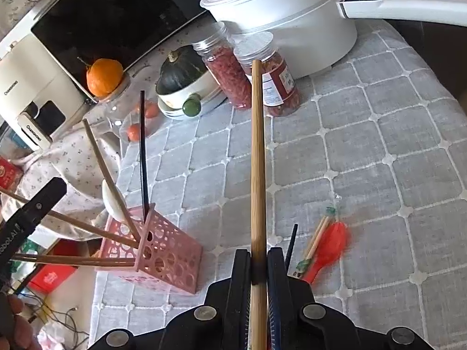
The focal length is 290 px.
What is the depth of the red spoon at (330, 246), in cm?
29.0
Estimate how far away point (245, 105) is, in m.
0.461
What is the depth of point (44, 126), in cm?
56.3
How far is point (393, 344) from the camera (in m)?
0.064
